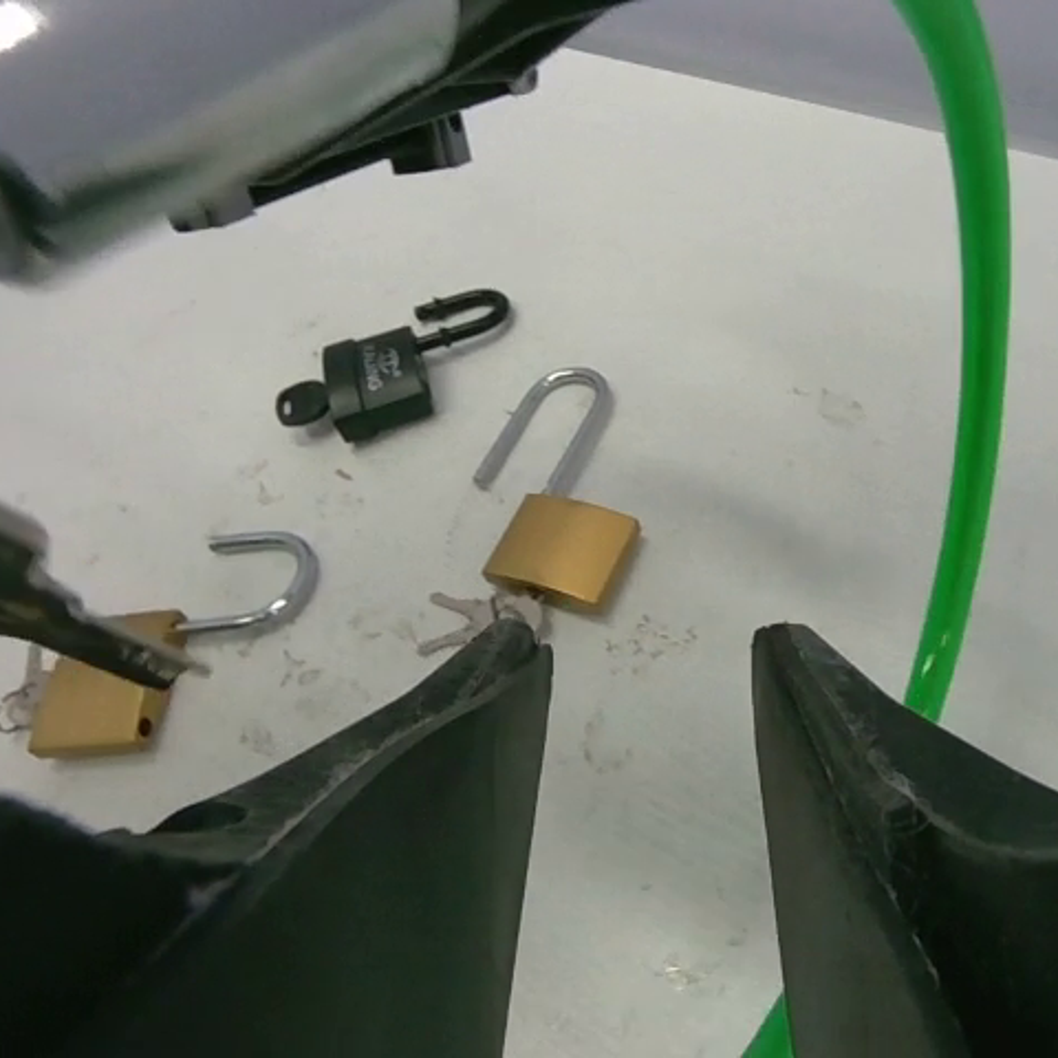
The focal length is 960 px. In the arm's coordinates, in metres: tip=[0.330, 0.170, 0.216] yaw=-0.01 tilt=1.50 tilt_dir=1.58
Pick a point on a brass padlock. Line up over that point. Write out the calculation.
Brass padlock: at (565, 549)
Going straight down, the gripper lands at: (776, 950)
Gap right in the image ≈ -0.079 m
Gap up in the image ≈ 0.162 m
Image right, in the arm's axes = (cos(yaw), sin(yaw)) = (cos(-0.01), sin(-0.01)) = (1.000, -0.010)
Image up, in the arm's axes = (-sin(yaw), cos(yaw)) = (0.010, 1.000)
Move = gap right · image right + gap up · image up = -0.079 · (1.000, -0.010) + 0.162 · (0.010, 1.000) = (-0.077, 0.163) m
Target = tip + move = (0.330, 0.170) + (-0.077, 0.163) = (0.253, 0.333) m
Distance to move = √((-0.077)² + 0.163²) = 0.180 m
Lined up before moving (within 0.02 m)? 0.180 ≥ 0.02, so no
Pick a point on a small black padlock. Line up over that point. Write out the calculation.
Small black padlock: at (371, 395)
Going straight down, the gripper lands at: (776, 950)
Gap right in the image ≈ -0.183 m
Gap up in the image ≈ 0.260 m
Image right, in the arm's axes = (cos(yaw), sin(yaw)) = (cos(-0.01), sin(-0.01)) = (1.000, -0.010)
Image up, in the arm's axes = (-sin(yaw), cos(yaw)) = (0.010, 1.000)
Move = gap right · image right + gap up · image up = -0.183 · (1.000, -0.010) + 0.260 · (0.010, 1.000) = (-0.180, 0.262) m
Target = tip + move = (0.330, 0.170) + (-0.180, 0.262) = (0.150, 0.432) m
Distance to move = √((-0.180)² + 0.262²) = 0.318 m
Lined up before moving (within 0.02 m)? 0.318 ≥ 0.02, so no
